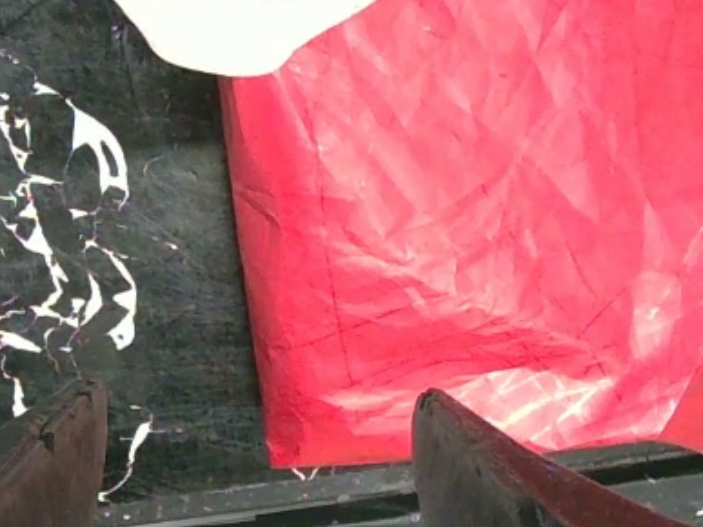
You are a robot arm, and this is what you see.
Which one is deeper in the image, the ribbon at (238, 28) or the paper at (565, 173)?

The paper

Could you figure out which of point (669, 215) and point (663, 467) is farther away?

Point (663, 467)

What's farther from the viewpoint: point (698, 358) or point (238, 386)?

Point (238, 386)

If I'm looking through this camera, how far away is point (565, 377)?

22 cm

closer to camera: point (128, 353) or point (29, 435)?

Point (29, 435)

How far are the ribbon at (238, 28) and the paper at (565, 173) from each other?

9 cm

